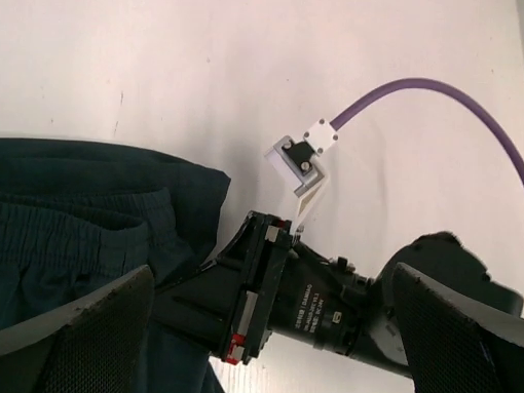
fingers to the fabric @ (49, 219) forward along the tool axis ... 9.6 cm
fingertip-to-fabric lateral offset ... left: 15.4 cm
